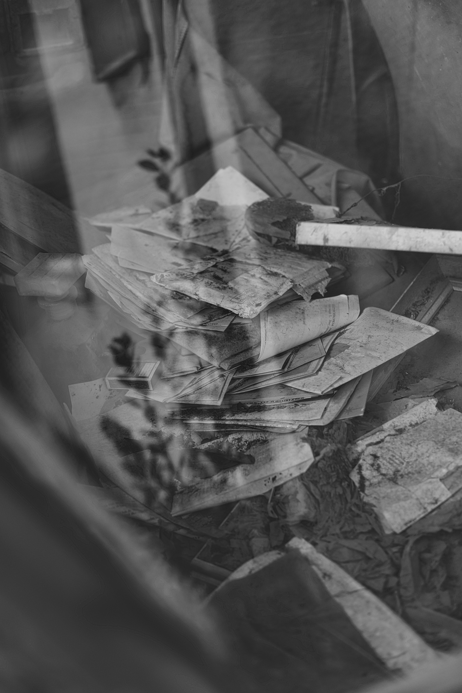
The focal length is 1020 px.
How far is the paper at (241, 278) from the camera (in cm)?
114.1
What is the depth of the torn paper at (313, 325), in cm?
107.2
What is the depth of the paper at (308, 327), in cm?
107.2
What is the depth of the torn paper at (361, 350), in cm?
108.2
